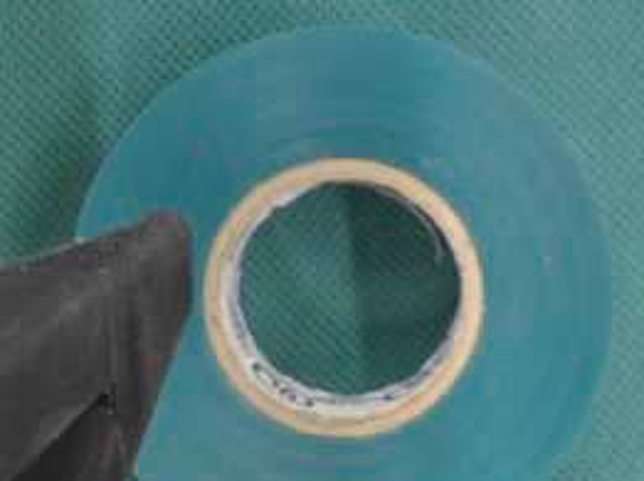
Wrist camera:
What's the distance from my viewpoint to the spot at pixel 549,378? 20.8 cm.
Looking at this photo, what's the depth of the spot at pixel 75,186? 22.7 cm.
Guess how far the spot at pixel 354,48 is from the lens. 20.6 cm.
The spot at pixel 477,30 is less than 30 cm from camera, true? Yes.
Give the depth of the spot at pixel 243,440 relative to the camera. 21.0 cm.
